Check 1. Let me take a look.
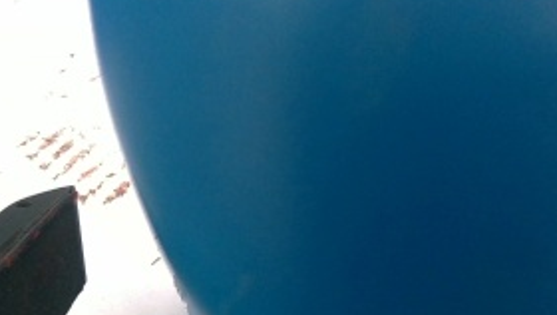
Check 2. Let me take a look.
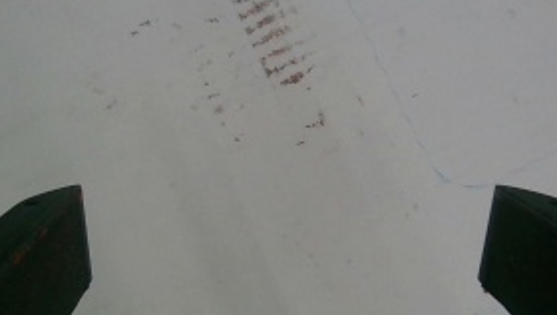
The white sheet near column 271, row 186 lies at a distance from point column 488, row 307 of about 16.0 cm.
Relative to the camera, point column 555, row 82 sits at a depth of 33.2 cm.
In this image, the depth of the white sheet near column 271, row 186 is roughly 27.7 cm.
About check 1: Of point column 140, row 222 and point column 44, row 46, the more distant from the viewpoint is point column 44, row 46.
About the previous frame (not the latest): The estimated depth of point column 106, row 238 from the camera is 19.0 cm.
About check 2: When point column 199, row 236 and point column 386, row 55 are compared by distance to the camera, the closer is point column 199, row 236.
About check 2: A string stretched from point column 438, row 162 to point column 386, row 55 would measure 8.2 cm.
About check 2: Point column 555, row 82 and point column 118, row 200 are 31.8 cm apart.
